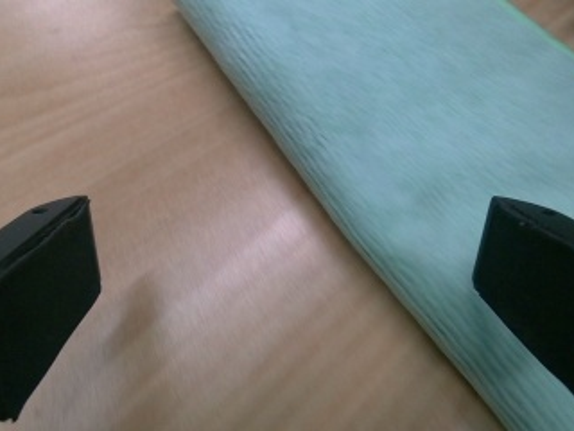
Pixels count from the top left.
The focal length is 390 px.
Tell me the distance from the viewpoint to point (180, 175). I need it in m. 0.131 metres
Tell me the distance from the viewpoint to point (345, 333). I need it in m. 0.114 metres
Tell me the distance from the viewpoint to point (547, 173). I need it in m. 0.126 metres
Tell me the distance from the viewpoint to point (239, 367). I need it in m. 0.107 metres
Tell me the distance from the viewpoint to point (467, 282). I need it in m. 0.099 metres
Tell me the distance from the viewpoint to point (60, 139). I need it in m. 0.133 metres
